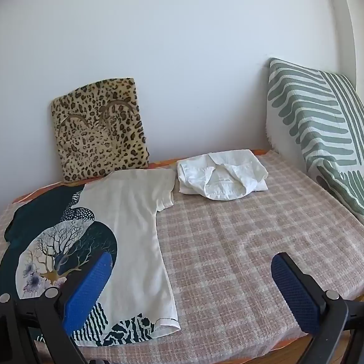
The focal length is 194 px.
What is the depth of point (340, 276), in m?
0.231
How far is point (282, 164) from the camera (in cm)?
61.3
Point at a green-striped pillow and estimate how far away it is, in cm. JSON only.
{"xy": [330, 125], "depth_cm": 58.7}
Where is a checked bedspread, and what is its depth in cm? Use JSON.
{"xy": [236, 235], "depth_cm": 34.8}
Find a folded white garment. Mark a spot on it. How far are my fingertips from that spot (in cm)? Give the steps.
Where the fingertips would meet: at (192, 251), depth ≈ 12.9 cm
Folded white garment: at (220, 175), depth ≈ 48.4 cm
Forward = object depth - fingertip depth = 48.4 - 12.9 = 35.5 cm
Right of the fingertips ≈ 7.5 cm
Down from the fingertips ≈ -9.4 cm
Straight-line distance = √(forward² + right² + down²) = √(35.5² + 7.5² + (-9.4)²) = 37.5 cm
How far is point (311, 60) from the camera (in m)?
0.651
